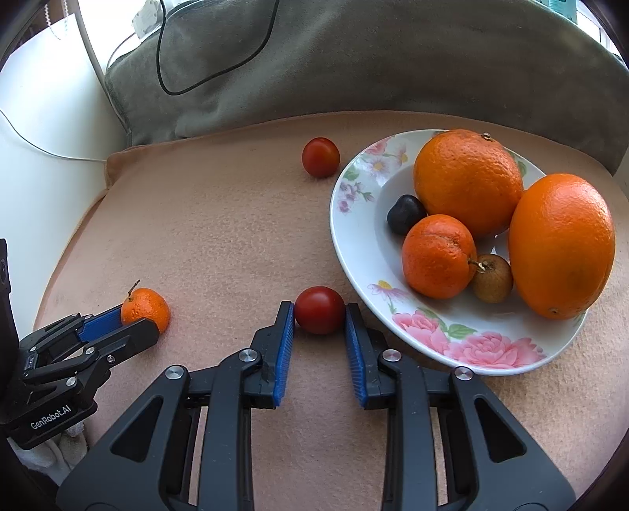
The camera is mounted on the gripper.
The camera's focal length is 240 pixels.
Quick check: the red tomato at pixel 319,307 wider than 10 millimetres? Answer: yes
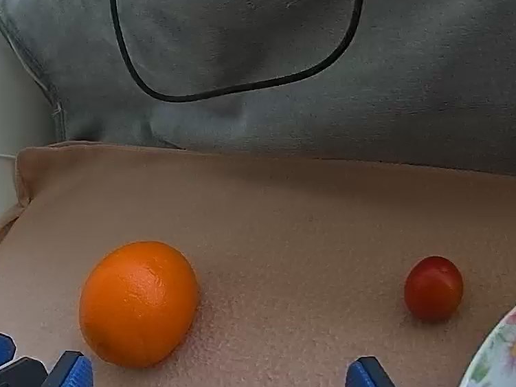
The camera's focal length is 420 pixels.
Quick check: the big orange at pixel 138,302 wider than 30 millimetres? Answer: yes
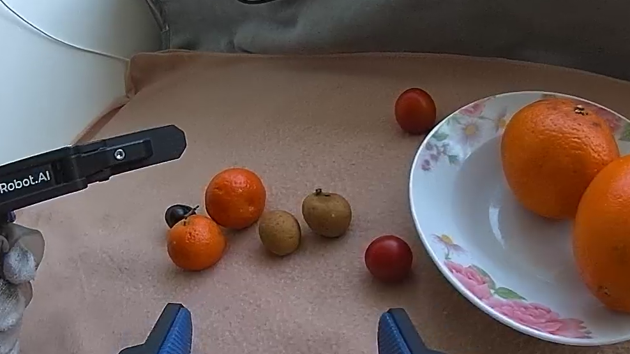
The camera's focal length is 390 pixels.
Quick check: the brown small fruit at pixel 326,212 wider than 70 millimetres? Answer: no
